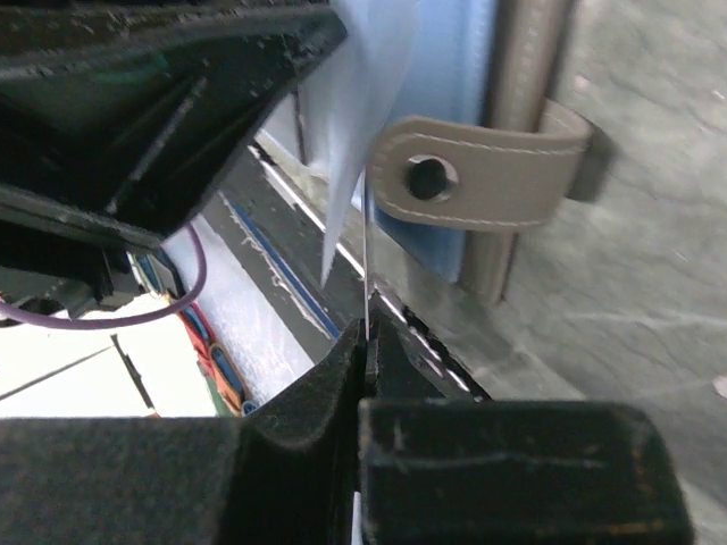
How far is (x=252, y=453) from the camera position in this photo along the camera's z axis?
3.7 cm

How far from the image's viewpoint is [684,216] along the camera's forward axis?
88mm

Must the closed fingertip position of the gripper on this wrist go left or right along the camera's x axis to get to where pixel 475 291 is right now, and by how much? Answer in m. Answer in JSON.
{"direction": "right", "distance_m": 0.031}

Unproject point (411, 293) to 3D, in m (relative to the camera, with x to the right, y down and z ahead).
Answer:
(0.018, 0.008, 0.185)

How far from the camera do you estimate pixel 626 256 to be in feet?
0.334

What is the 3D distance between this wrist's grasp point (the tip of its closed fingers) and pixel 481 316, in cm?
3.5

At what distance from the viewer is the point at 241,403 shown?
2.005ft

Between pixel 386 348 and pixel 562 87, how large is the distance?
6.8 centimetres

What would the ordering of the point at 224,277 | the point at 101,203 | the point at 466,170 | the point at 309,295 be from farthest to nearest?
the point at 224,277 > the point at 309,295 > the point at 101,203 > the point at 466,170

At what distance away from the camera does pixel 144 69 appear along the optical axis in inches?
4.21

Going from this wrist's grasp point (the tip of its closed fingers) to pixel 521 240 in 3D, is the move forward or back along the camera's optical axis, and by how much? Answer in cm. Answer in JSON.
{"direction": "back", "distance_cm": 2.4}

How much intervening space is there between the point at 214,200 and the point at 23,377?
322.6 cm

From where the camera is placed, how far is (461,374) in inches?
7.01

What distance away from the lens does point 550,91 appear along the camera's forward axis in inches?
3.98

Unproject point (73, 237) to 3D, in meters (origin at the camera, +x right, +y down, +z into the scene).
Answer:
(-0.070, -0.008, 0.123)

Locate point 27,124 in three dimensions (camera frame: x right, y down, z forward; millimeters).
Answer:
(-68, -30, 104)

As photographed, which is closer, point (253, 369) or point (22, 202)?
point (22, 202)

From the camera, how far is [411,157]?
0.088m

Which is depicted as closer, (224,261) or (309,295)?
(309,295)

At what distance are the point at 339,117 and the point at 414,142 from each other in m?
0.069

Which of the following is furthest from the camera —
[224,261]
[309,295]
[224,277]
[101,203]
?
[224,277]

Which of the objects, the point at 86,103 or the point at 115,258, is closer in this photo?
the point at 86,103

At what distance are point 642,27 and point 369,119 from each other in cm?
7.1

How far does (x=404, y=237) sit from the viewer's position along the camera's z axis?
160 mm

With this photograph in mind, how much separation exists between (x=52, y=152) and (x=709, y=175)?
132 mm

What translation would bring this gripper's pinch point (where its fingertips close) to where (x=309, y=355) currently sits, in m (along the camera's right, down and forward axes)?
(-0.037, 0.035, 0.164)
